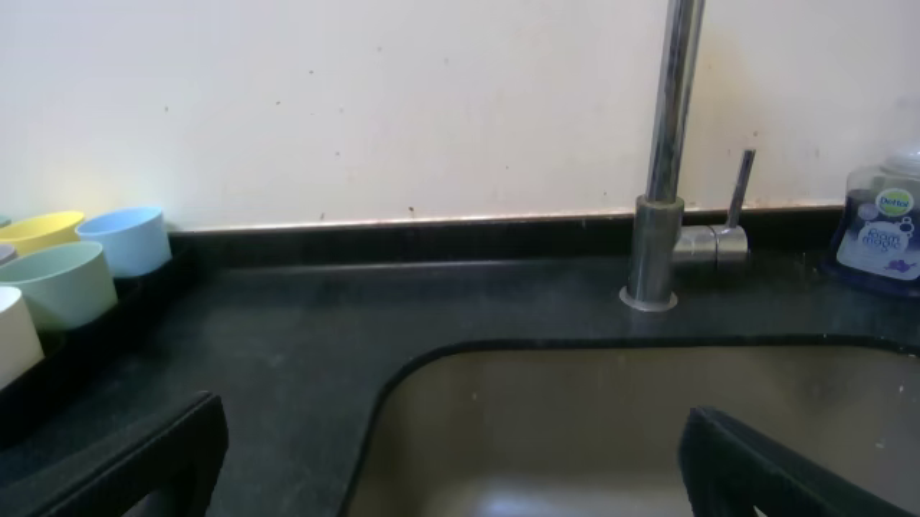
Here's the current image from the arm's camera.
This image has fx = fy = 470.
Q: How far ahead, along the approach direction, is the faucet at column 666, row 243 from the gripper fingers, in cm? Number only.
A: 26.3
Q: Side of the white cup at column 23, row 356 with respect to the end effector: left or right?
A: left
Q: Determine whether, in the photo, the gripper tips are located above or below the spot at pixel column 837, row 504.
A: above
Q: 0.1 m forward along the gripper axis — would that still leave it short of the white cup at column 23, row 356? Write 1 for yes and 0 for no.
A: 1
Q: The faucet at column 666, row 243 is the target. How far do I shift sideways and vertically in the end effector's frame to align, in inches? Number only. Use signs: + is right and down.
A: [6.3, 3.5]
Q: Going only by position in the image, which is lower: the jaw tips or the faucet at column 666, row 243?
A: the jaw tips
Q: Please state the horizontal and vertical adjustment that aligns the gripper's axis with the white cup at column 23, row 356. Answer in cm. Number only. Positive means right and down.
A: [-31.2, 14.3]
